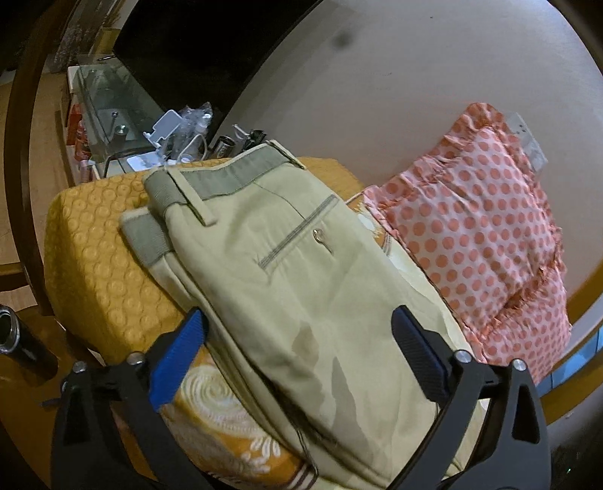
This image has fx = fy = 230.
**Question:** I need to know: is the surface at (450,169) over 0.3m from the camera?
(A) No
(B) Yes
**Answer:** B

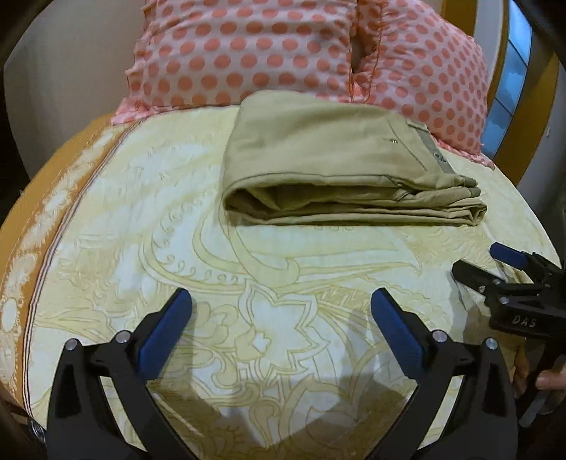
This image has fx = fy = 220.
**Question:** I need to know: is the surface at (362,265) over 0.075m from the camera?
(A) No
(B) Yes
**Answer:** B

